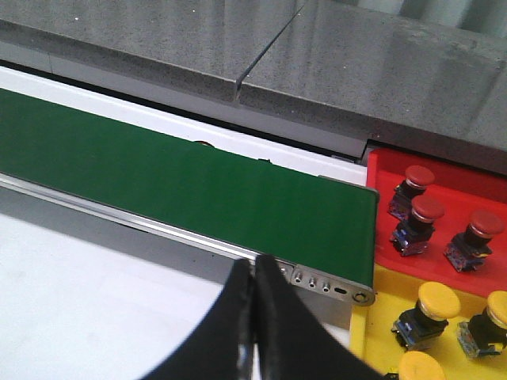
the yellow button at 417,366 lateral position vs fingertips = right: 5.1 in
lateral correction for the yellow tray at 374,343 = right
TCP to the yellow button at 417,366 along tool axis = 5.7 in
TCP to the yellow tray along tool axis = 8.8 in
